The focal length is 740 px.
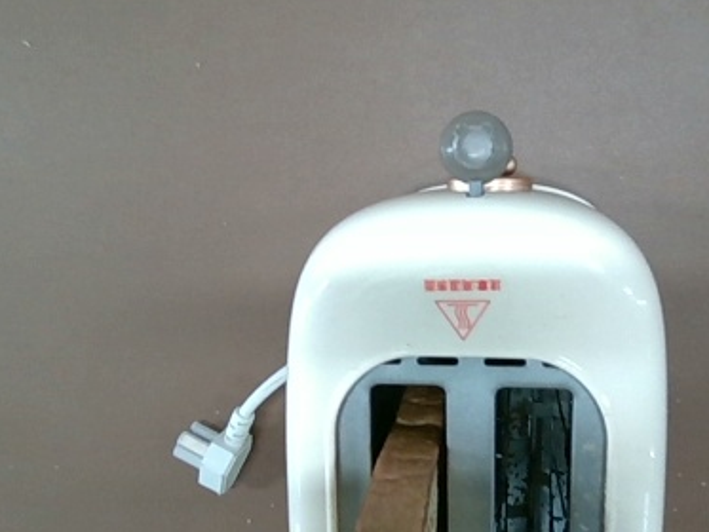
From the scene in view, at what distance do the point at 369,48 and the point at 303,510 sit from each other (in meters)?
0.240

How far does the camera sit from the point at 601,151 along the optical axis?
367 millimetres

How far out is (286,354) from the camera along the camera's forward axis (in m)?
0.414

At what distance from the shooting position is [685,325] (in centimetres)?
36.6

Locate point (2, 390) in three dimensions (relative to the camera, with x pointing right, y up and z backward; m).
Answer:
(-0.205, -0.074, -0.456)

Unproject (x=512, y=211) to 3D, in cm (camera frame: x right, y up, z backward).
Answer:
(5.0, 1.7, -23.0)

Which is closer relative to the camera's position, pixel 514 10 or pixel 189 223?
pixel 514 10

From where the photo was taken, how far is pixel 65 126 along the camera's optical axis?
0.428 metres

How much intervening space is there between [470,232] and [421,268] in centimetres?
1.9

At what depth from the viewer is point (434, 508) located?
23.2 cm

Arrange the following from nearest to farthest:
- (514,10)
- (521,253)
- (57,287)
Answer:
(521,253)
(514,10)
(57,287)

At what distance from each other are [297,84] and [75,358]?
0.203 m

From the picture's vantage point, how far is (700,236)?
36.0cm

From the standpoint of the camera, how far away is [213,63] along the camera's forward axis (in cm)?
40.6

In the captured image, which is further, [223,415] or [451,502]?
[223,415]

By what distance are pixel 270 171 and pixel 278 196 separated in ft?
0.045

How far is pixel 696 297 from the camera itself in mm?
363

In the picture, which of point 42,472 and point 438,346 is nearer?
point 438,346

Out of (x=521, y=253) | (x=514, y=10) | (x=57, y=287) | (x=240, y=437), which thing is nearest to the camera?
(x=521, y=253)

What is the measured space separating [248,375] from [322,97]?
0.516 ft

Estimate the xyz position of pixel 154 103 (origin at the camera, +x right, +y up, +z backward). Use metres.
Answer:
(-0.106, 0.087, -0.416)

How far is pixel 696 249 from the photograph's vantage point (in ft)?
1.185

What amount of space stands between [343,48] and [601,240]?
0.693 feet
